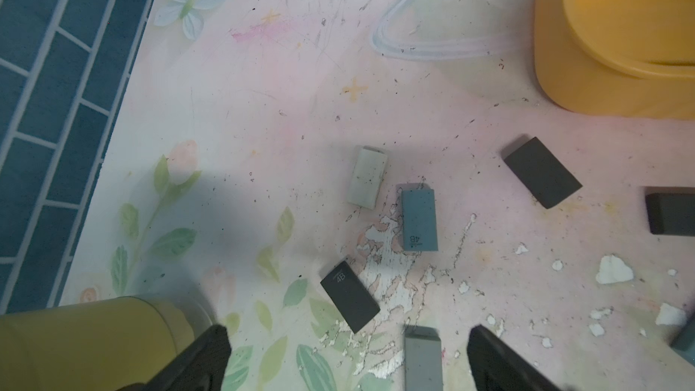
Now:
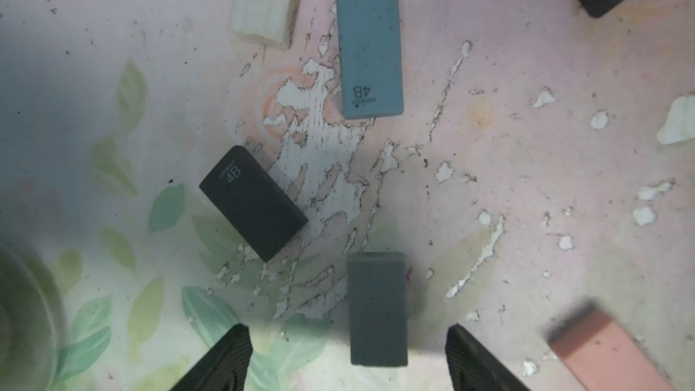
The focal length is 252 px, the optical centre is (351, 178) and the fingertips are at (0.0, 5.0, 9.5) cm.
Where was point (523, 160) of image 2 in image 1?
[512, 285]
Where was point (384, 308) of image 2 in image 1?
[428, 373]
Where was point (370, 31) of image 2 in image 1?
[419, 208]
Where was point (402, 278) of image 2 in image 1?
[439, 354]
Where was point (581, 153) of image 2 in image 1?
[549, 284]
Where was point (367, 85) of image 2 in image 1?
[417, 236]
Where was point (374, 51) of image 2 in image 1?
[421, 218]
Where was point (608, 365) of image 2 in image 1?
out of view
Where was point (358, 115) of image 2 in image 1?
[412, 250]
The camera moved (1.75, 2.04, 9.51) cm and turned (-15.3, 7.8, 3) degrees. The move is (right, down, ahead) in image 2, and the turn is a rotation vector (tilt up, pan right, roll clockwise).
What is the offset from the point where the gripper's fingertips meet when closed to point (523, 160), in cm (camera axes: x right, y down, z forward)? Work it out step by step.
Match in image 1: (512, 285)
Lens distortion: small
Corrected for the turn = (512, 285) rotated by (15.3, -7.8, -3) degrees = (462, 201)
Shift in x = 462 - 523 = -61 px
Pixels from centre = 462 - 351 = 111 px
Depth = (focal length · move right - pixels from centre · move ahead) / shift = (252 · 1.75 - 111 · 9.51) / (-61) = (441 - 1055.61) / (-61) = -614.61 / (-61) = 10.1 cm
Right of the camera = (x - centre x) · depth / focal length = (523 - 351) · 10.1 / 252 = 6.9 cm
Down from the camera = (y - centre y) · depth / focal length = (160 - 178) · 10.1 / 252 = -0.7 cm
Offset = (right, down, depth) - fingertips = (6.9, -0.7, 10.1) - (0.0, 5.0, 9.5) = (6.9, -5.7, 0.6) cm
Would closing now pinch that exact spot? no
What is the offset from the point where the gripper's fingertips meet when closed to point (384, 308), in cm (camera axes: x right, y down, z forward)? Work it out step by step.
Match in image 1: (428, 373)
Lens distortion: small, but non-square pixels can throw off triangulation
Depth ≈ 10.4 cm
Right of the camera ≈ 1.4 cm
Down from the camera ≈ 5.0 cm
Offset = (right, down, depth) - fingertips = (1.4, 5.0, 10.4) - (0.0, 5.0, 9.5) = (1.4, 0.0, 0.9) cm
Would closing now pinch that exact spot? maybe
